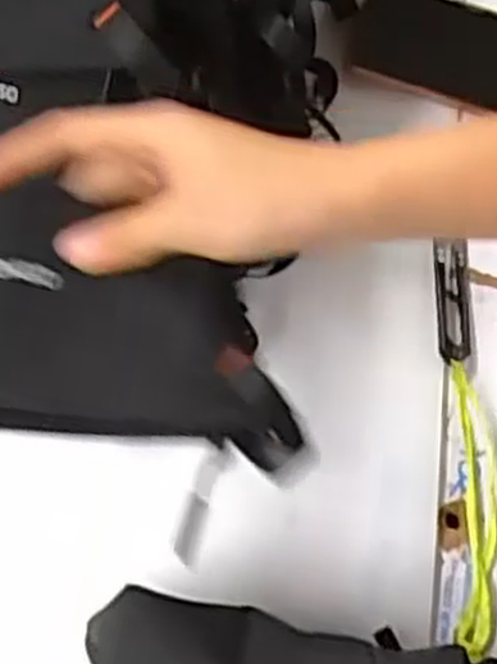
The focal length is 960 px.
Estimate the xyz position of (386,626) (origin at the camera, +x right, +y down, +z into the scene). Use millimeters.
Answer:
(70, 145, 513)

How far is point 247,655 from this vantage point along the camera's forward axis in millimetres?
442

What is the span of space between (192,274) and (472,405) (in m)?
0.225

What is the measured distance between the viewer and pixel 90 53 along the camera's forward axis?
0.428 metres

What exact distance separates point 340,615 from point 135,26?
30.7 centimetres

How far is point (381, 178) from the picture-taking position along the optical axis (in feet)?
1.172

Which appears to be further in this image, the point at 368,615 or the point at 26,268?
the point at 368,615

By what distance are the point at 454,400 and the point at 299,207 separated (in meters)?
0.227

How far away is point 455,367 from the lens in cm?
55.2

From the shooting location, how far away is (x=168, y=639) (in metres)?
0.442

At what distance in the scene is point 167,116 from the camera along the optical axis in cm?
37.7

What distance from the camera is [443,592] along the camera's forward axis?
525mm

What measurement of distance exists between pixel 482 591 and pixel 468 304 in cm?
15.5

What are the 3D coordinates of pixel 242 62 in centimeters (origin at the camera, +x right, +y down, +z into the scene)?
(-0.4, -13.9, 48.9)

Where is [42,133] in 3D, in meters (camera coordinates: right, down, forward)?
(-0.082, -0.079, 0.387)

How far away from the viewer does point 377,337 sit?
55.4 cm

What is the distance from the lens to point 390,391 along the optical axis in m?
0.546

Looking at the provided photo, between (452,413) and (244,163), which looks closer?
(244,163)

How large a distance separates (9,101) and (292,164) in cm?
18.4

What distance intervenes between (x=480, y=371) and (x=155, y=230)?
0.835 ft
